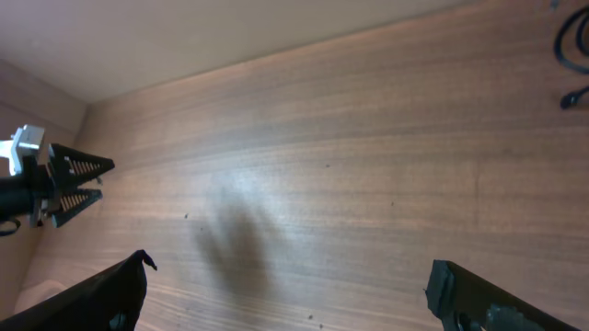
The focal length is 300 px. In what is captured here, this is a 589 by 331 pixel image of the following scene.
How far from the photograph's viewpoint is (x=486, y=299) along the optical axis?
0.230ft

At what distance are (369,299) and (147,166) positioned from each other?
0.606m

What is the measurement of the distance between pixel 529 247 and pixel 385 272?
0.580 ft

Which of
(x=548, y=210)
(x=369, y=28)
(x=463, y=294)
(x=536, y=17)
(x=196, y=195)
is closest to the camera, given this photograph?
(x=463, y=294)

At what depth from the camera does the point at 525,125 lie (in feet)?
1.331

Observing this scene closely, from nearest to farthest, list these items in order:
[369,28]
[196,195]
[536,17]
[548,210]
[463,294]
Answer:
[463,294]
[548,210]
[536,17]
[369,28]
[196,195]

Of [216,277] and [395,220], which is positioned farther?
[216,277]

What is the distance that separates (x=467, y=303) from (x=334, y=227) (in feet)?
1.336

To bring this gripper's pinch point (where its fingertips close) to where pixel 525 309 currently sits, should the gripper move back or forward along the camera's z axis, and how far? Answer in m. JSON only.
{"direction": "back", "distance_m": 0.031}

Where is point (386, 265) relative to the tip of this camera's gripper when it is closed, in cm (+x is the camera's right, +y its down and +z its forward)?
(13.7, 10.9, 33.0)

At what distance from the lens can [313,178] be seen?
525 millimetres

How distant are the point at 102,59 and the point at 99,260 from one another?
513mm

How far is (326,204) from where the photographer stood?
1.633ft

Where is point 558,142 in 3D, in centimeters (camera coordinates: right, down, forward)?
(34.6, -3.0, 38.3)

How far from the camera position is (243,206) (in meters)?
0.573

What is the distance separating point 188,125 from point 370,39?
459 millimetres

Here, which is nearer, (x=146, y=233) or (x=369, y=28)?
(x=369, y=28)

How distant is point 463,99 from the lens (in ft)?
1.493

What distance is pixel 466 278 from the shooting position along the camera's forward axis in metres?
0.078

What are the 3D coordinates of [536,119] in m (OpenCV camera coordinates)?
(0.333, -0.061, 0.402)

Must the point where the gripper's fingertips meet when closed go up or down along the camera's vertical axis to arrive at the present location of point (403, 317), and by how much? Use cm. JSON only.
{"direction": "down", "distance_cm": 16.8}

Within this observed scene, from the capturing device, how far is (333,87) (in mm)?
573

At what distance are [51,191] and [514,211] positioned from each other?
59.5 cm

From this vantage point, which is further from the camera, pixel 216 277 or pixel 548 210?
pixel 216 277

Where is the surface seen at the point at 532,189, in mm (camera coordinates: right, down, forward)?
(308, 32, 378)

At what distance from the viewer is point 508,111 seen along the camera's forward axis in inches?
16.57

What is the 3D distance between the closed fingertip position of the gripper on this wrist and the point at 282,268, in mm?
422
